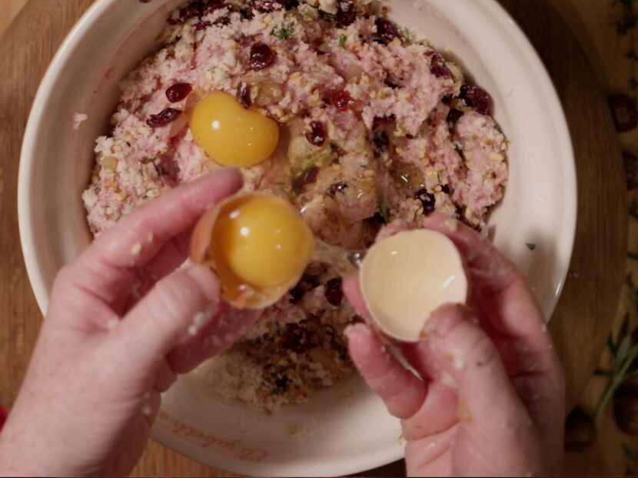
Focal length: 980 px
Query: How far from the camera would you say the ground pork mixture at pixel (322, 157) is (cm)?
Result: 42.5
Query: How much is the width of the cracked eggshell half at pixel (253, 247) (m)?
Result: 0.044
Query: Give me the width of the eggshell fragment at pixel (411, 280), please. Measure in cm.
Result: 4.4
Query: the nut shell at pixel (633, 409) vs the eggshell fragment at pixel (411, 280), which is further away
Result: nut shell
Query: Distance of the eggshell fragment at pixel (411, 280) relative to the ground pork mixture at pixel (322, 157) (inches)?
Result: 2.9
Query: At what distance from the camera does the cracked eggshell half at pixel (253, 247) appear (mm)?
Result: 368
